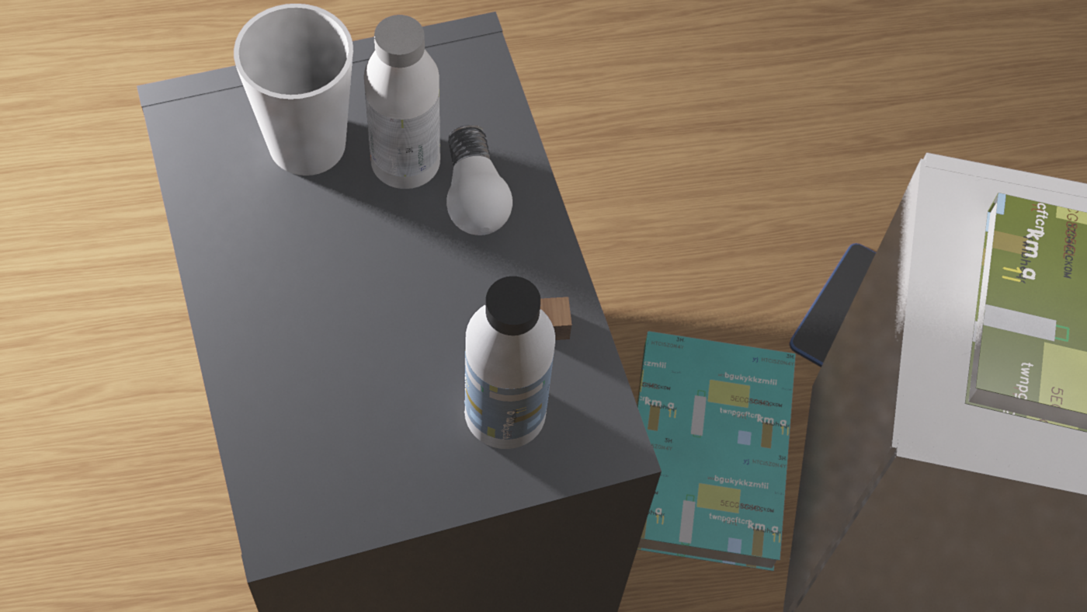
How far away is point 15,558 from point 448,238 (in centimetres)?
59.0

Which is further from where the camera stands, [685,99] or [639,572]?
[685,99]

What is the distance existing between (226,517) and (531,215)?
51.5 centimetres

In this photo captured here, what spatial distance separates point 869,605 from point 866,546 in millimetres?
130

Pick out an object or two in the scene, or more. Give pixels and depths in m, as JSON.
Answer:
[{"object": "cup", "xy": [298, 67], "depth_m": 1.023}]

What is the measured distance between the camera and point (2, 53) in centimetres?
161.7

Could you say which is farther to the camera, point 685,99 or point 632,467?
point 685,99

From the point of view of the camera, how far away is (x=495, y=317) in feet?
2.731

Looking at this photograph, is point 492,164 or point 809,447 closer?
point 492,164

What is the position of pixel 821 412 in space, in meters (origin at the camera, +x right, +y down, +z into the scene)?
(0.249, 0.096, 1.388)

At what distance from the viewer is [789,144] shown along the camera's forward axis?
1.613m

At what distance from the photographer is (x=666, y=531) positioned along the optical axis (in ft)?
4.505

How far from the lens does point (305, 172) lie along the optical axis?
103.6 centimetres

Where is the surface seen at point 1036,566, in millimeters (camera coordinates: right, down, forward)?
(362, 191, 1139)

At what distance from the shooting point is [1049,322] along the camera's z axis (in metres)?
1.048

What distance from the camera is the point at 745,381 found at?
1447 mm

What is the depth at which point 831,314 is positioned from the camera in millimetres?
1511

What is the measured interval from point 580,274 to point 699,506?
436 millimetres
